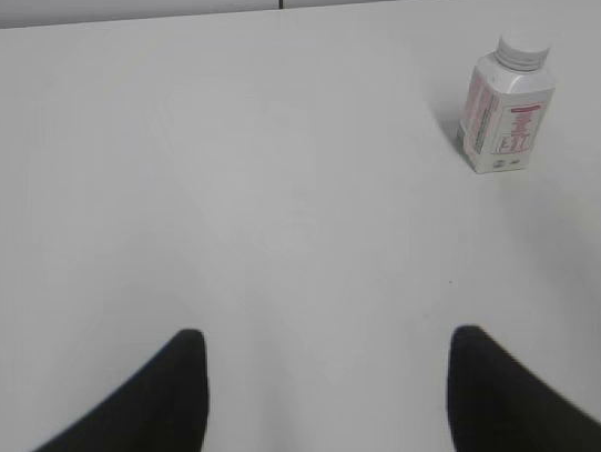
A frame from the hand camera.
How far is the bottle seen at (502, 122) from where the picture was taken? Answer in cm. It's roughly 42.8 centimetres from the lens.
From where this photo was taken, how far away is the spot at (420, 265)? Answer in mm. Roughly 425 millimetres from the viewpoint.
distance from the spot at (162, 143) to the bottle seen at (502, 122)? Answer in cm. ~30.9 centimetres
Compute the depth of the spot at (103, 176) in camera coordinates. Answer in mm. That's 496 millimetres.
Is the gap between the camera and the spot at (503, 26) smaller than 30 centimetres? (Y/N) N
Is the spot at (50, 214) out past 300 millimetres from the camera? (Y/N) Y
